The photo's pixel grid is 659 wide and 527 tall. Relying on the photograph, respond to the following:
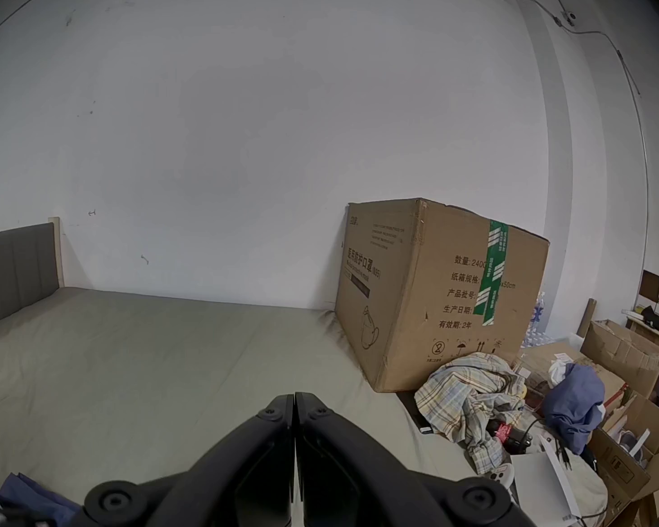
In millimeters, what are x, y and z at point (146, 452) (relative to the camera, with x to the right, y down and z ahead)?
(-312, 328, 280)

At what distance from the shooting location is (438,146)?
1140mm

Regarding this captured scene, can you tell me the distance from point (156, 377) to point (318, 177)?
0.95 meters

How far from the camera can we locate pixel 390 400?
57.9cm

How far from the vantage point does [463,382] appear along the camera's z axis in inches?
20.42

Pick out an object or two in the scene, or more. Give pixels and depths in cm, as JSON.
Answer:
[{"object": "plaid cloth", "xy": [470, 393], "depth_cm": 49.7}]

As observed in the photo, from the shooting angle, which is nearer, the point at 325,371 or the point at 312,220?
the point at 325,371

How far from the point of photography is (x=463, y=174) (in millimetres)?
1195

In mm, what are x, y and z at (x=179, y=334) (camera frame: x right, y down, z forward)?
(-486, 227, 712)

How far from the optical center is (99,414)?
12.18 inches

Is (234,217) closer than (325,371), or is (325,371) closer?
(325,371)

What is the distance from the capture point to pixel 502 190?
4.141ft

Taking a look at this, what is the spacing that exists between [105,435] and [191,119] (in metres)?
1.17

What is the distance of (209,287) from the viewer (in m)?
1.07

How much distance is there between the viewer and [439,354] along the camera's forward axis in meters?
0.62

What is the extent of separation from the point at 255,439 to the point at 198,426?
476 mm

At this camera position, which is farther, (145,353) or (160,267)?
(160,267)

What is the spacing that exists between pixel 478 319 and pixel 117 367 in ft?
3.19
